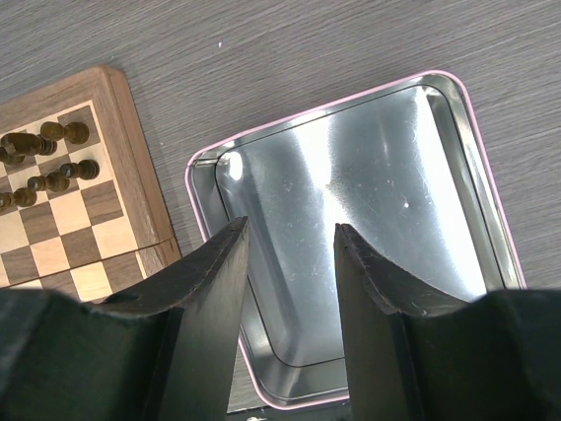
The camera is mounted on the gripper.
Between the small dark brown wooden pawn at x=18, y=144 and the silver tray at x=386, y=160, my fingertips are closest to the silver tray.
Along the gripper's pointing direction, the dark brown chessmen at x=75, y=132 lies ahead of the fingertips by 13.3 centimeters.
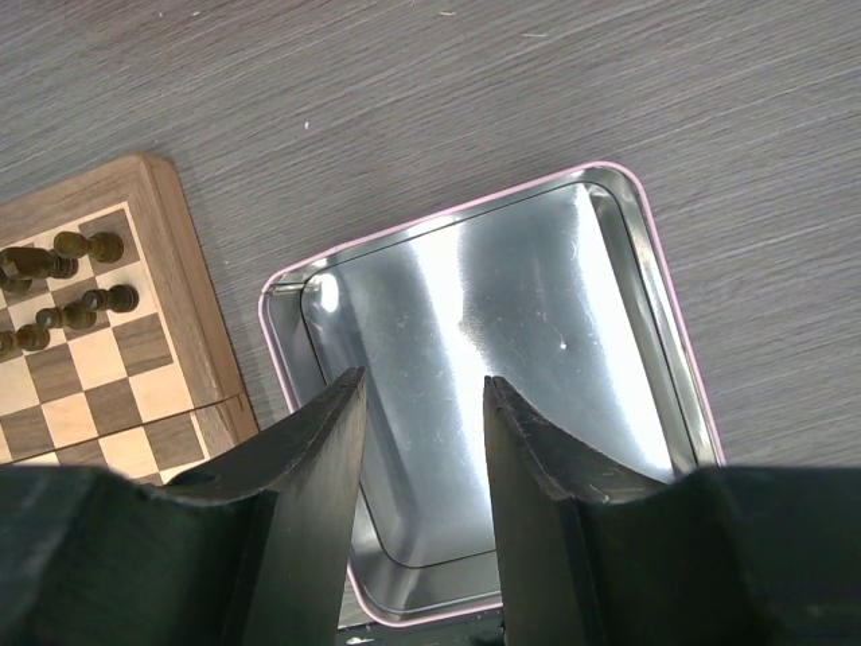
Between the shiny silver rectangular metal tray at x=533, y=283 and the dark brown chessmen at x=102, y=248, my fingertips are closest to the shiny silver rectangular metal tray.
